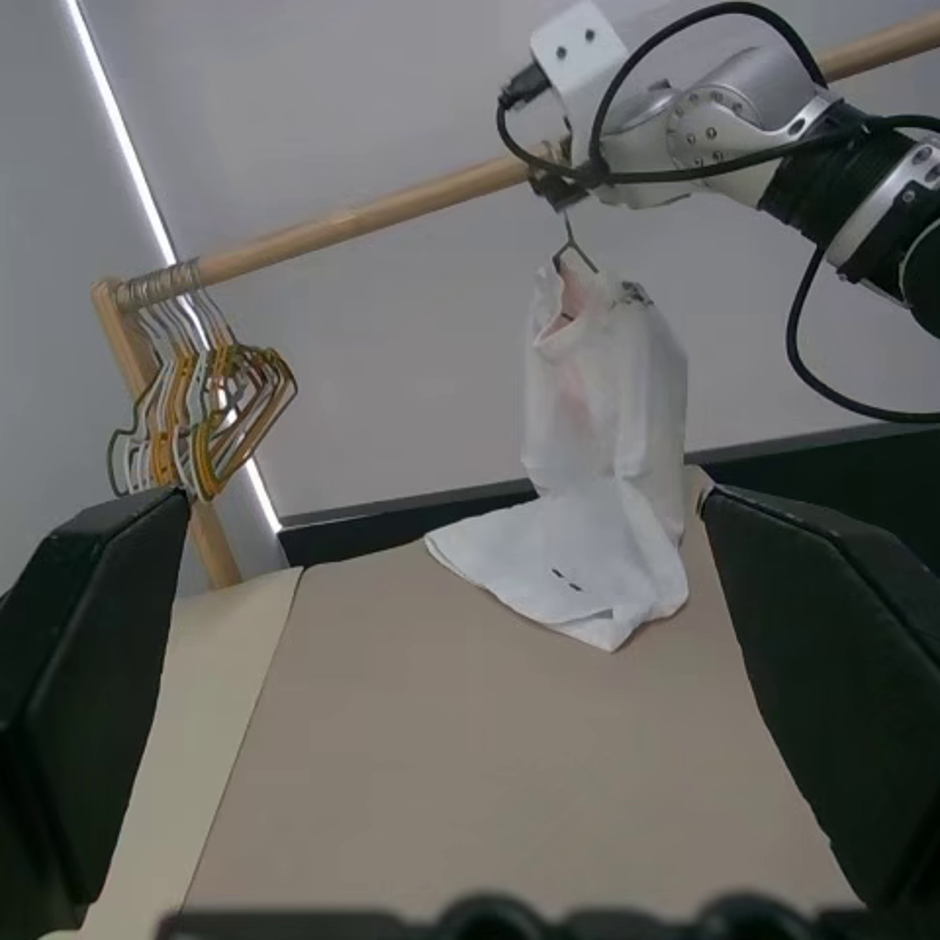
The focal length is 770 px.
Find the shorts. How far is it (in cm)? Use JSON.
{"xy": [602, 392], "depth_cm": 59.1}
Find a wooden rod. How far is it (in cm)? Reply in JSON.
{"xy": [392, 196], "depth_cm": 68.2}
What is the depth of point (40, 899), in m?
0.07
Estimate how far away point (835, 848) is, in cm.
7.6
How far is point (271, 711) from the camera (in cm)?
55.6
